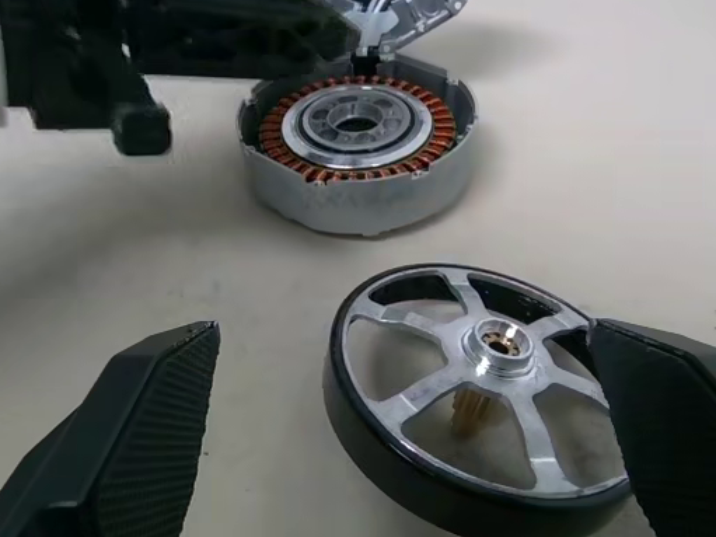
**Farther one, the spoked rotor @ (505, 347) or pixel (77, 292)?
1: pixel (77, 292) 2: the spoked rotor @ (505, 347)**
1

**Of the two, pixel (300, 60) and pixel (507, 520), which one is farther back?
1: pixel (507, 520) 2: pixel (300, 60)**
2

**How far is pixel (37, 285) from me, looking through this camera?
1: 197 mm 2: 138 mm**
1

